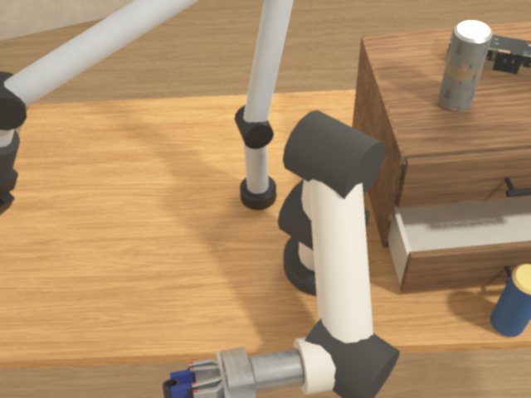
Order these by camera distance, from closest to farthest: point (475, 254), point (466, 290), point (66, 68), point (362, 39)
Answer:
point (66, 68) < point (475, 254) < point (466, 290) < point (362, 39)

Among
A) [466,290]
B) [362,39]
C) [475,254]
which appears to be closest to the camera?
[475,254]

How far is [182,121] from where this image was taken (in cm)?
127.9

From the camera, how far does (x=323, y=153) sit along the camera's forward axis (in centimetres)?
79.0

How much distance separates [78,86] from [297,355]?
2.412m

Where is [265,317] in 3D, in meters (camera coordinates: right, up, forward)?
(-0.001, -0.194, 0.961)

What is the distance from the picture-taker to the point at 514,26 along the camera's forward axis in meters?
1.069

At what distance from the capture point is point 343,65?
2.916 meters

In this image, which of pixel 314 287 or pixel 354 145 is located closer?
pixel 354 145

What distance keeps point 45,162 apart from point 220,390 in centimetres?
67.8

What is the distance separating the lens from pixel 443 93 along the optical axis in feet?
2.993

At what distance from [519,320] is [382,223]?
10.56 inches

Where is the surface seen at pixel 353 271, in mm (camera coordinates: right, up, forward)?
(119, -99, 797)

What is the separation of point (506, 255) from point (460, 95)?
25.8 centimetres

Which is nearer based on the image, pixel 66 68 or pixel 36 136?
pixel 66 68

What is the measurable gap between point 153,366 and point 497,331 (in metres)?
1.278

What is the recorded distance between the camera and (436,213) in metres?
1.078

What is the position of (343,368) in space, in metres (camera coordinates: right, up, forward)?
(0.104, -0.227, 0.784)

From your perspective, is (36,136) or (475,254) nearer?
(475,254)

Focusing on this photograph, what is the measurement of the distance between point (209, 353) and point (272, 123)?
21.31 inches

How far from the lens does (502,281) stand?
97.0 centimetres

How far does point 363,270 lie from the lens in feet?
2.649

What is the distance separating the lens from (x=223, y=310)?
0.971m
